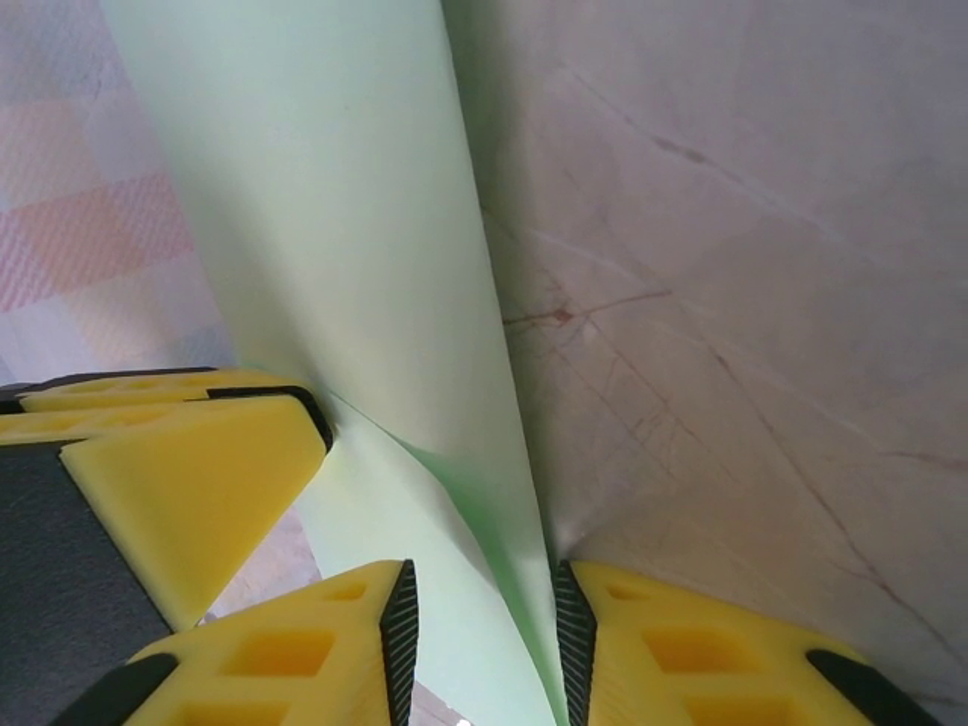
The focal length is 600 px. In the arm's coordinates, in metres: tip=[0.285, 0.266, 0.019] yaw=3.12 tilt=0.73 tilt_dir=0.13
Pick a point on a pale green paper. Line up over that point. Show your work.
Pale green paper: at (304, 117)
Spot straight below the gripper: (516, 560)
Error right in the picture: about -0.038 m
Error up in the picture: about 0.065 m
Picture right, in the arm's axes = (cos(yaw), sin(yaw)) = (cos(3.12), sin(3.12)) = (-1.000, 0.022)
Picture up, in the arm's axes = (-sin(yaw), cos(yaw)) = (-0.022, -1.000)
Move = error right * picture right + error up * picture up = -0.038 * (-1.000, 0.022) + 0.065 * (-0.022, -1.000) = (0.037, -0.066) m
Target = tip + move = (0.285, 0.266) + (0.037, -0.066) = (0.322, 0.200) m
Distance to move = sqrt(0.037^2 + (-0.066)^2) = 0.076 m
Already lined up (within 0.02 m)? 0.076 >= 0.02, so no
